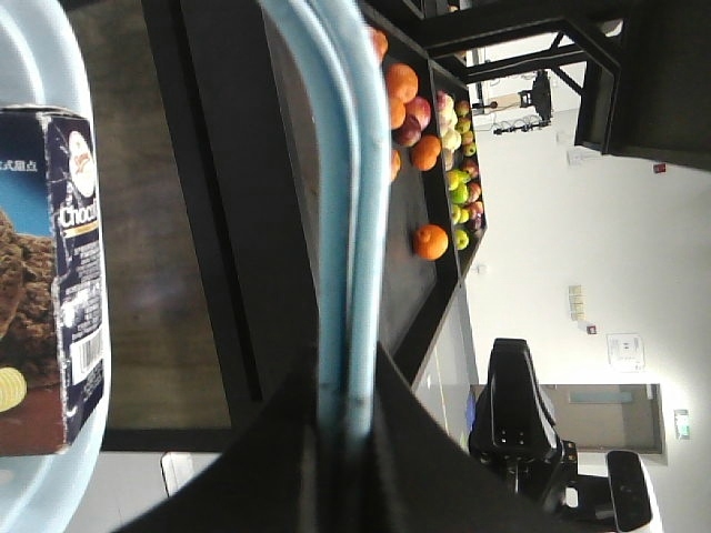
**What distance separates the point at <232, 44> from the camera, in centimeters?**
Roughly 62.2 centimeters.

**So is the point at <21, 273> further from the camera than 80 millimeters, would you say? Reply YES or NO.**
YES

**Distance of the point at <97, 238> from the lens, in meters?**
Looks like 0.212 meters.

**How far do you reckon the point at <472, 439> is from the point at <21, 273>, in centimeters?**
approx 26.9 centimeters

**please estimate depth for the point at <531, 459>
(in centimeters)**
About 32.0 centimeters.

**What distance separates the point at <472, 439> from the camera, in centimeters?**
34.2 centimeters.

